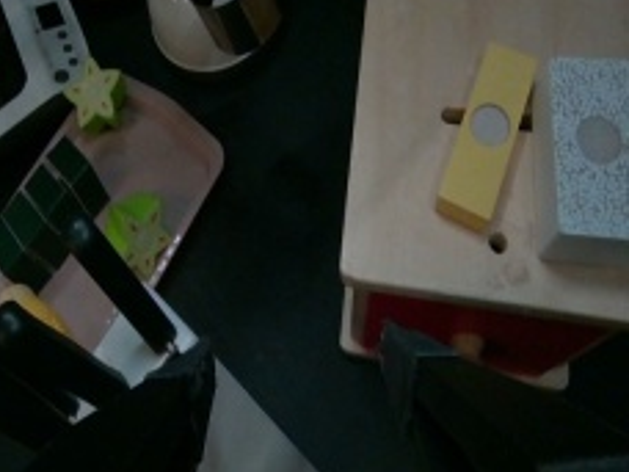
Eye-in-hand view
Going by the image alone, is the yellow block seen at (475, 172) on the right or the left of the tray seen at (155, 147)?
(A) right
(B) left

(A)

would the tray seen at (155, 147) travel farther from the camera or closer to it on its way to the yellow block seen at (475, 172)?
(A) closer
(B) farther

(A)

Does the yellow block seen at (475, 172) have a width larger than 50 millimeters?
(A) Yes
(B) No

(B)

